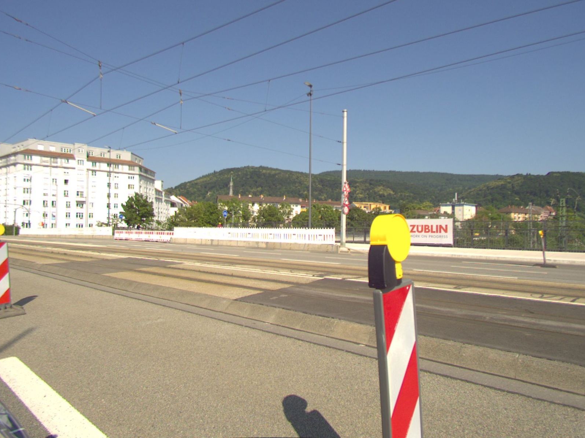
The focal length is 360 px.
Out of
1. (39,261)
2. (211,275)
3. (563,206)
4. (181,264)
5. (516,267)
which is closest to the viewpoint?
(211,275)

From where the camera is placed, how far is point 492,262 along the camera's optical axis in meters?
17.8

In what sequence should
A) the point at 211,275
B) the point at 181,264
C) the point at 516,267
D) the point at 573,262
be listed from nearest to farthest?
the point at 211,275, the point at 181,264, the point at 516,267, the point at 573,262

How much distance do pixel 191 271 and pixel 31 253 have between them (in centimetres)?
1214

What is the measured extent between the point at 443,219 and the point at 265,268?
19317mm

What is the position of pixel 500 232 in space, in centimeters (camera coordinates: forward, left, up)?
(2399, -1329, -83)

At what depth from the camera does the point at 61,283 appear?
8.89 m

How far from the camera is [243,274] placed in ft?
30.6

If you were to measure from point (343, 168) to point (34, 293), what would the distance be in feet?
69.9

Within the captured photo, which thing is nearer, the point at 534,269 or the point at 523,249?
the point at 534,269

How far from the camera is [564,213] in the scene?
122 ft

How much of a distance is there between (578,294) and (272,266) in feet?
24.5

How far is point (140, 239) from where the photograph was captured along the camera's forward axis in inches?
1480

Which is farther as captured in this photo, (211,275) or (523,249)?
(523,249)

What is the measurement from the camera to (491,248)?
24.4 meters

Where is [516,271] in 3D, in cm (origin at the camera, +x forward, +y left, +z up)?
(1295, -772, -177)

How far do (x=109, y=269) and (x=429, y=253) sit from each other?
1802 cm

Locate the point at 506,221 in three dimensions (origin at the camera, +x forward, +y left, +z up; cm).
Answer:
(2392, -1365, -17)

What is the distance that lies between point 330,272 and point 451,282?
3101 mm

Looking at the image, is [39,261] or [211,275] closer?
[211,275]

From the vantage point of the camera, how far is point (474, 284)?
8.16 metres

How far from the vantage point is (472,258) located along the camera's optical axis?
20286 mm

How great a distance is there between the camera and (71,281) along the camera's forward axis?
906 centimetres
